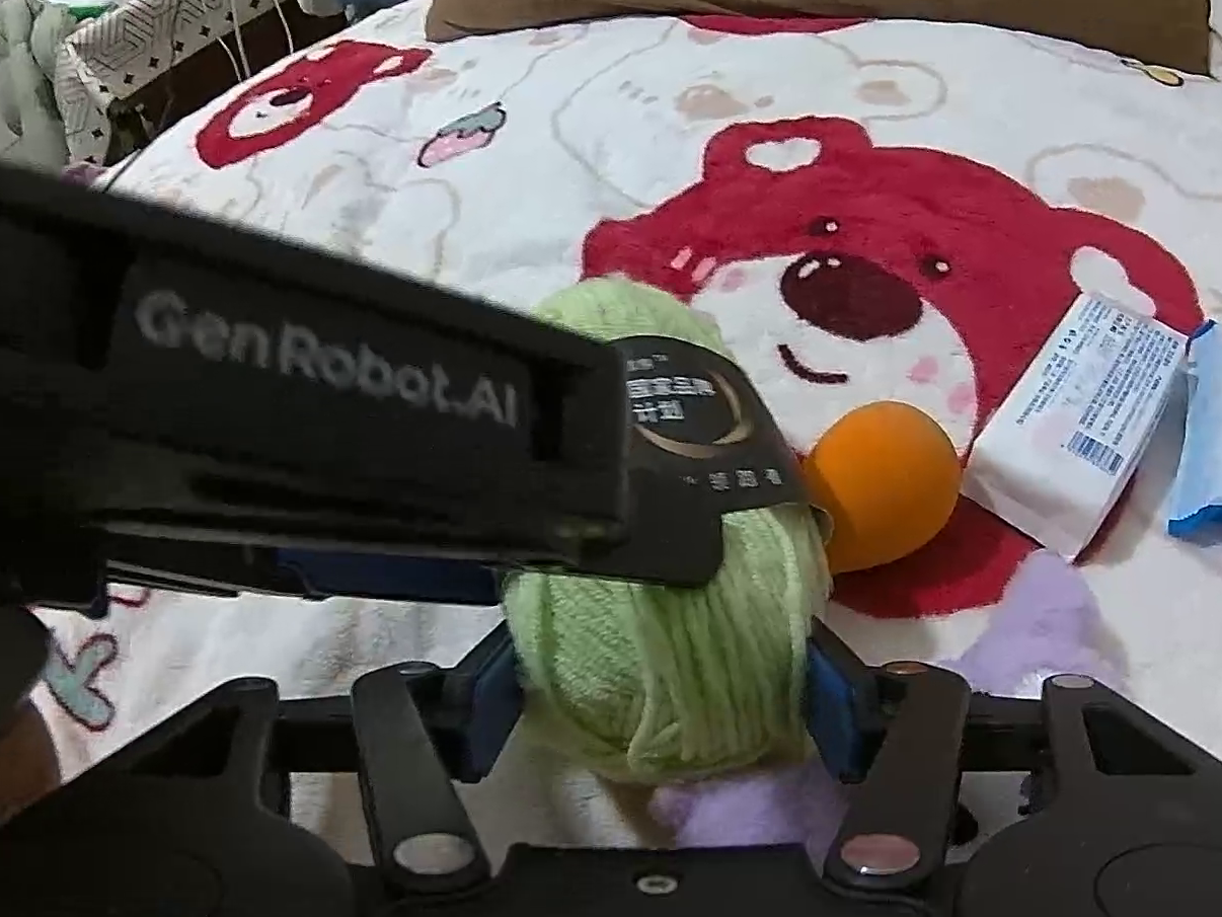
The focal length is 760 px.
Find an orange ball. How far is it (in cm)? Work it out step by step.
Location: (894, 479)
Opposite edges: (864, 405), (907, 557)
Apparent size = sqrt((907 - 864)^2 + (557 - 405)^2) = 158 px
Actual size: about 4.0 cm
Distance from the camera = focal length * actual size / apparent size = 760 * 4.0 / 158 = 19.2 cm
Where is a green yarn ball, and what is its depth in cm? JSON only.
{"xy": [671, 677], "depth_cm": 12.7}
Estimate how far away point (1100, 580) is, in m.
0.17
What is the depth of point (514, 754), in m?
0.17
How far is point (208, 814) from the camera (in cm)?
5.7
